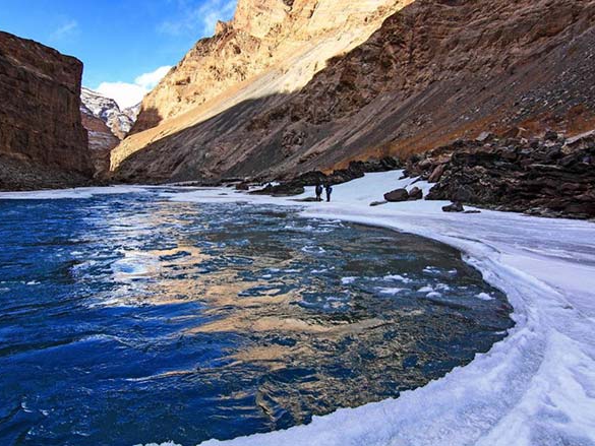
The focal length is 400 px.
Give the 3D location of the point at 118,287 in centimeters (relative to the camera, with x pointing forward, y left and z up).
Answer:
(559, 252, -90)

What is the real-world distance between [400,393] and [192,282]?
386 cm

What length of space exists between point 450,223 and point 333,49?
2159 inches

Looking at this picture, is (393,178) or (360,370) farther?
(393,178)

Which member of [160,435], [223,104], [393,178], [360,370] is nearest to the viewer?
[160,435]

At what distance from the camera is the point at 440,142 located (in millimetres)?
27579

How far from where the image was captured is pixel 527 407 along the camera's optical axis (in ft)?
7.76

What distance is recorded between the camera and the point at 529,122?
22.1 meters

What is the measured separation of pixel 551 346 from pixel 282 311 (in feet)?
8.47

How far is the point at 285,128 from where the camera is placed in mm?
55012

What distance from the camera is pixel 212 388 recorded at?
9.26ft

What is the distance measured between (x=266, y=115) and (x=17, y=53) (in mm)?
30524

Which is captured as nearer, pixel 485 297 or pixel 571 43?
pixel 485 297

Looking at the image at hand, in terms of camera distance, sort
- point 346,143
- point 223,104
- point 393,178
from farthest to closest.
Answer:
point 223,104 → point 346,143 → point 393,178

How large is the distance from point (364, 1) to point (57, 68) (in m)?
48.8

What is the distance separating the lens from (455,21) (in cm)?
4220

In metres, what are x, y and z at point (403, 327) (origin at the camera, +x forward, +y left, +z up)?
(3.99, -1.05, -1.04)

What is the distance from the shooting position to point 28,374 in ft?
9.80

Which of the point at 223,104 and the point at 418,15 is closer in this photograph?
the point at 418,15

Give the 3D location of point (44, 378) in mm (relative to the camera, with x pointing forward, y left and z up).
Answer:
(2921, 1868, -1148)

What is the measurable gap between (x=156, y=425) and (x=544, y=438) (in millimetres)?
2144

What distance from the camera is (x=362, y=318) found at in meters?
4.30

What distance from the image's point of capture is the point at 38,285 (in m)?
5.50
